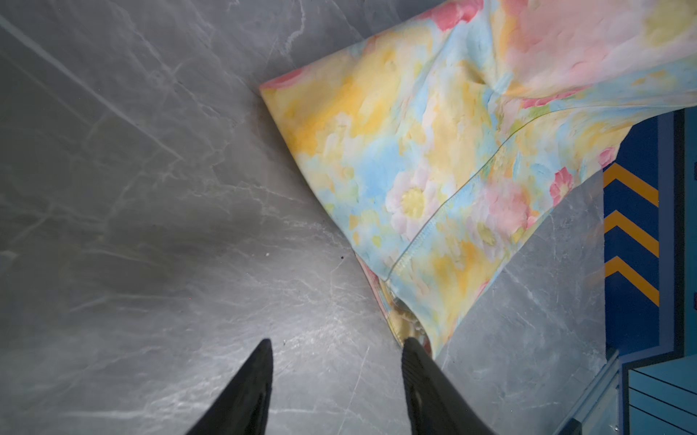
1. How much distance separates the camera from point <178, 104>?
~122 millimetres
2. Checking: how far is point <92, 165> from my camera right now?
~107 millimetres
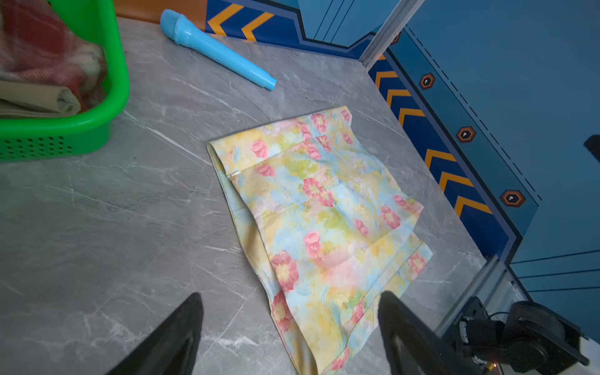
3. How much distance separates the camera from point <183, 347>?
~78 millimetres
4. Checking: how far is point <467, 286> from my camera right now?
~493 millimetres
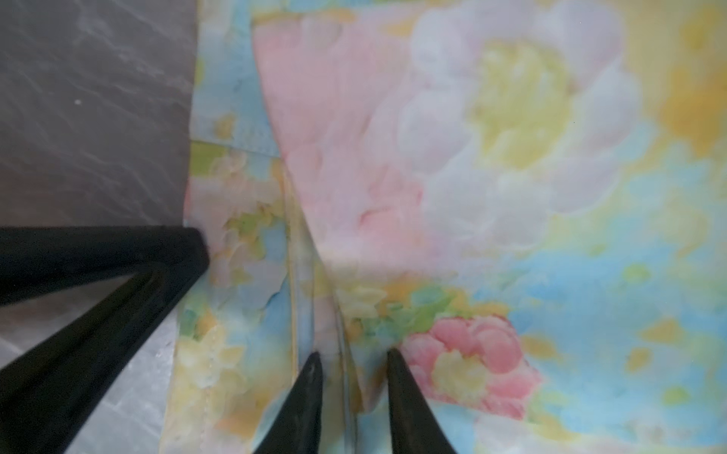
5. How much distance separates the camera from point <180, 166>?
~91 millimetres
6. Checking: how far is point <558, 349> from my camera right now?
~85 millimetres
